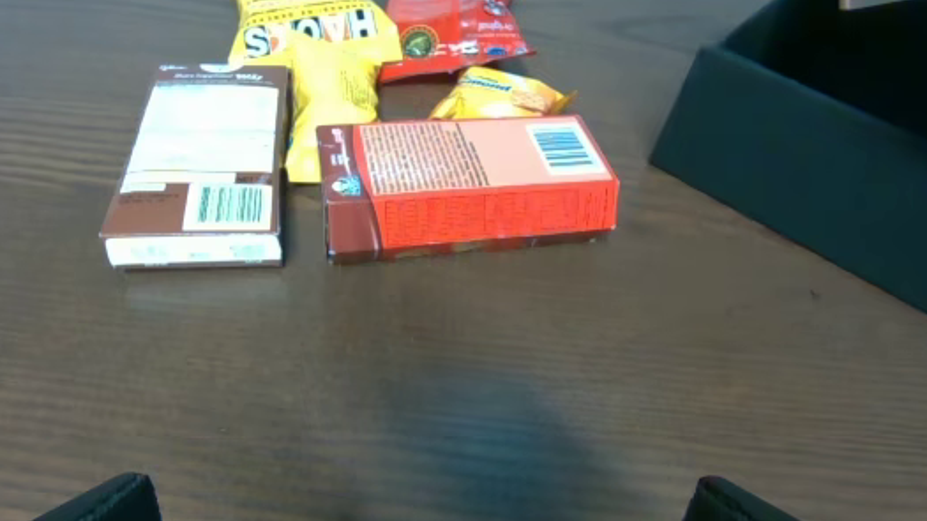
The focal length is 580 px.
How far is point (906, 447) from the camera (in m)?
0.24
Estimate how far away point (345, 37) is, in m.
0.37
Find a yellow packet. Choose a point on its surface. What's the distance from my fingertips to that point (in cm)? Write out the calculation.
Where the fingertips would meet: pixel (412, 505), depth ≈ 9.5 cm
Yellow packet: pixel (329, 11), depth ≈ 38.2 cm
Ahead = object depth - fingertip depth = 38.2 - 9.5 = 28.7 cm
Right of the fingertips ≈ -5.8 cm
Down from the fingertips ≈ -22.8 cm
Straight-line distance = √(ahead² + right² + down²) = √(28.7² + (-5.8)² + (-22.8)²) = 37.1 cm
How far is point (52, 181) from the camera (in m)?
0.30
